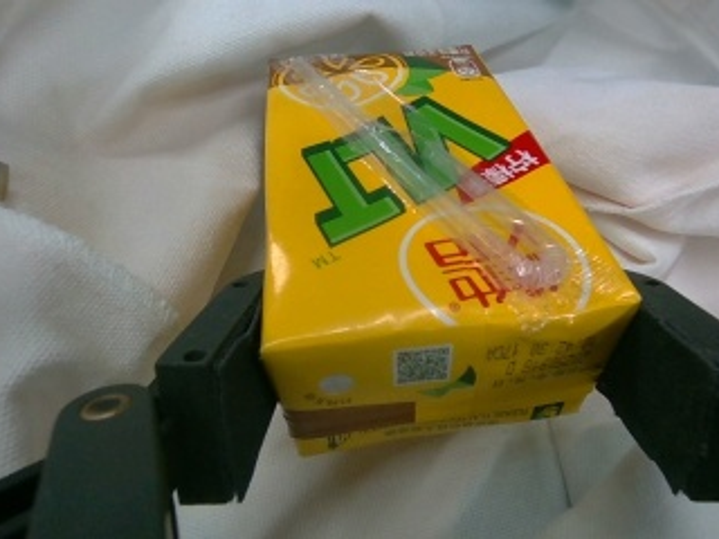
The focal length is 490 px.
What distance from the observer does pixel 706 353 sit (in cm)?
6.3

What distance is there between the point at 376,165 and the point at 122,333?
0.060 meters

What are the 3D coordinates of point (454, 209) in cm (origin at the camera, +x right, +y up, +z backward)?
(1.7, 1.0, -8.5)

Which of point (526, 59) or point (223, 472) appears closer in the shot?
point (223, 472)

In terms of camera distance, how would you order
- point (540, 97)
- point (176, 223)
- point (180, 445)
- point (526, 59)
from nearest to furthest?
1. point (180, 445)
2. point (176, 223)
3. point (540, 97)
4. point (526, 59)

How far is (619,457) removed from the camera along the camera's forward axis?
11.0 centimetres

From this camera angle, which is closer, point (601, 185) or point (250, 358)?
point (250, 358)

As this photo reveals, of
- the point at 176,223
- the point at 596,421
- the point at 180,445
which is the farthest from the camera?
the point at 176,223

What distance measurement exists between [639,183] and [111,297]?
0.148 metres

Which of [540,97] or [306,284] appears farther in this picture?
[540,97]

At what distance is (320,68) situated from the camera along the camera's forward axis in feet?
0.428

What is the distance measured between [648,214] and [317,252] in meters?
0.117

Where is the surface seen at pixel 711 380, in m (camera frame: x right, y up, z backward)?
(0.047, -0.015, -0.061)

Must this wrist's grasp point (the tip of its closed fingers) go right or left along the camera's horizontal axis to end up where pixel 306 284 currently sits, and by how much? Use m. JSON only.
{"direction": "left", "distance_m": 0.026}

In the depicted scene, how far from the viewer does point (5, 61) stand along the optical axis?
0.123 m

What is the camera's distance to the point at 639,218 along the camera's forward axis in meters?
0.146

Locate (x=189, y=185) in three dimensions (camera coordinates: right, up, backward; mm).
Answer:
(-49, 24, -144)

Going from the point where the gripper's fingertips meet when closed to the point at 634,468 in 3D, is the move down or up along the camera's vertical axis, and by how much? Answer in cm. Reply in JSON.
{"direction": "down", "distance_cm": 3.8}

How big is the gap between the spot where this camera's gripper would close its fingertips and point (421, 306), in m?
0.041

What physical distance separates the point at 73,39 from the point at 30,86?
17mm

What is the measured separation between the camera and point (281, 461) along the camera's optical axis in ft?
0.394

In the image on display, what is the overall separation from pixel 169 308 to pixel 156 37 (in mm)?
82

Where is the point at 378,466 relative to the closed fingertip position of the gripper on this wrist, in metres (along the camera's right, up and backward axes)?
(-0.013, -0.038, 0.000)

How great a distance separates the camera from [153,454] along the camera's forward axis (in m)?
0.057

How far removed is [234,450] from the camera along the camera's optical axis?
0.071m

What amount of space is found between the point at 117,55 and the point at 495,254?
0.398ft

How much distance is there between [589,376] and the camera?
8.4 centimetres
